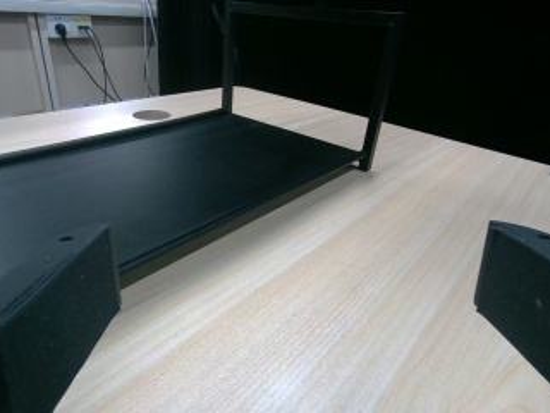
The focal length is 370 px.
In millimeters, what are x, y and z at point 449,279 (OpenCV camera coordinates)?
(110, 46, 237)

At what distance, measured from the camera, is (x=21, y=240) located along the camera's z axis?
216 mm

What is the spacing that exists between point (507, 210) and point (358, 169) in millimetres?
137

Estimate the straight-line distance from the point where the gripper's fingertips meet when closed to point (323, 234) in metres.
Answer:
0.160

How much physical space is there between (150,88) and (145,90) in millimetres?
27

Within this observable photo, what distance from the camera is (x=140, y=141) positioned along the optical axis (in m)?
0.367

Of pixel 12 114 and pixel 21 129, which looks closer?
pixel 21 129

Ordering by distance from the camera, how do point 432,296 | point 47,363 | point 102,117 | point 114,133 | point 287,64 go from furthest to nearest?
point 287,64 > point 102,117 > point 114,133 > point 432,296 > point 47,363

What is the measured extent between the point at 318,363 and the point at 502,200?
0.270 metres

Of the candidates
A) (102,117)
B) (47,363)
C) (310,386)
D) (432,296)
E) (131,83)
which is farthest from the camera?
(131,83)

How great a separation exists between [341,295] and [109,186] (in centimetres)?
19.0

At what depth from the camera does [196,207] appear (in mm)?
267

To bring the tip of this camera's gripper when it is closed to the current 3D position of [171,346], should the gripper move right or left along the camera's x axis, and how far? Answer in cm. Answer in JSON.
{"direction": "left", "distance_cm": 5.5}

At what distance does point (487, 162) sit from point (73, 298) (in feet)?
1.529

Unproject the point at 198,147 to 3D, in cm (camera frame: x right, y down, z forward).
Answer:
(-7.6, -5.9, 36.9)

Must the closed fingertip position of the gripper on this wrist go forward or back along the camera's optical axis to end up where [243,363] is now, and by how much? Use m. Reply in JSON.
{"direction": "forward", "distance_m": 0.055}

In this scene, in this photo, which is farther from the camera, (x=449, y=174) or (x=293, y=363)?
(x=449, y=174)

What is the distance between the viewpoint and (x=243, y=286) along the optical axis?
21.4 centimetres

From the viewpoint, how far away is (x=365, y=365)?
0.568 feet

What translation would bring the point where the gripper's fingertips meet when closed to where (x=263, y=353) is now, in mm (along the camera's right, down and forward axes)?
(-12, 61, 61)

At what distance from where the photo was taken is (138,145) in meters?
0.361

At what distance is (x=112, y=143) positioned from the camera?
358 mm

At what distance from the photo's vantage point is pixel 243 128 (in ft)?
1.430

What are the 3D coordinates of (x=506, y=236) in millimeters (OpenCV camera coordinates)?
(52, 7, 85)

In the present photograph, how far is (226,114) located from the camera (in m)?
0.475

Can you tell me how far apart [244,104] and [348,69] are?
0.579 m

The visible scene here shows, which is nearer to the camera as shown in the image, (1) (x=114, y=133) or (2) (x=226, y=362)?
(2) (x=226, y=362)
